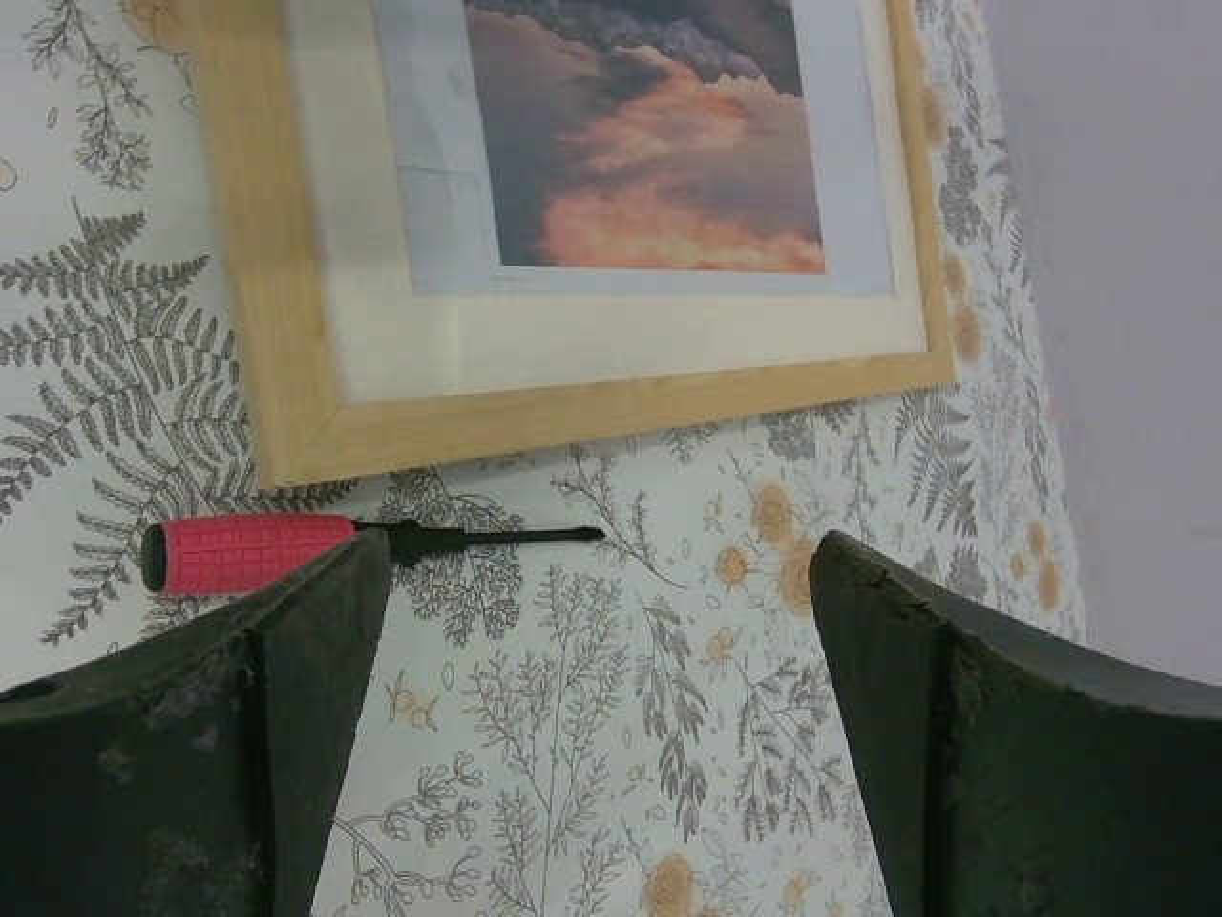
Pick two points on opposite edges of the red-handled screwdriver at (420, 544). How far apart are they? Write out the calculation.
True span ~ 16.3 cm
Edges: (141, 558), (604, 536)
Apparent span = sqrt((604 - 141)**2 + (558 - 536)**2) = 464 px
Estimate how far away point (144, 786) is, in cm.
7.1
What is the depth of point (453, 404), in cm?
25.8
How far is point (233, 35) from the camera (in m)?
0.22
